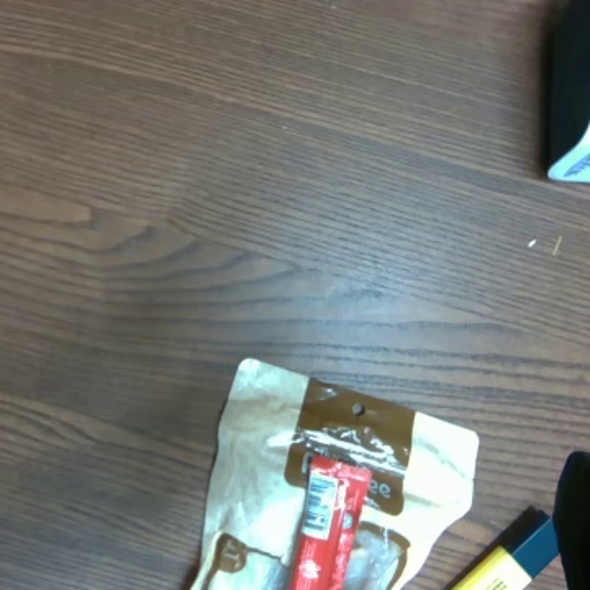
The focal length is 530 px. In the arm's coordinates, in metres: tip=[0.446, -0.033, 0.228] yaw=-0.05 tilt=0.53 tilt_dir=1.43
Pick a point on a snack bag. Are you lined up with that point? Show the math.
Snack bag: at (295, 418)
Going straight down, the gripper lands at: (240, 378)
Offset right in the picture ≈ 0.032 m
Offset up in the picture ≈ -0.022 m
Picture right, in the arm's axes = (cos(yaw), sin(yaw)) = (cos(-0.05), sin(-0.05)) = (0.999, -0.050)
Picture up, in the arm's axes = (-sin(yaw), cos(yaw)) = (0.050, 0.999)
Move = offset right · picture right + offset up · picture up = 0.032 · (0.999, -0.050) + (-0.022) · (0.050, 0.999) = (0.031, -0.024) m
Goal = tip + move = (0.446, -0.033) + (0.031, -0.024) = (0.477, -0.057) m
Distance to move = √(0.031² + (-0.024)²) = 0.039 m
Lined up (within 0.02 m)? 0.039 ≥ 0.02, so no
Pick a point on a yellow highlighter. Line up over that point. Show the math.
Yellow highlighter: at (513, 564)
Going straight down, the gripper lands at: (240, 378)
Offset right in the picture ≈ 0.163 m
Offset up in the picture ≈ -0.107 m
Picture right, in the arm's axes = (cos(yaw), sin(yaw)) = (cos(-0.05), sin(-0.05)) = (0.999, -0.050)
Picture up, in the arm's axes = (-sin(yaw), cos(yaw)) = (0.050, 0.999)
Move = offset right · picture right + offset up · picture up = 0.163 · (0.999, -0.050) + (-0.107) · (0.050, 0.999) = (0.157, -0.115) m
Goal = tip + move = (0.446, -0.033) + (0.157, -0.115) = (0.603, -0.148) m
Distance to move = √(0.157² + (-0.115)²) = 0.195 m
Already lined up (within 0.02 m)? 0.195 ≥ 0.02, so no
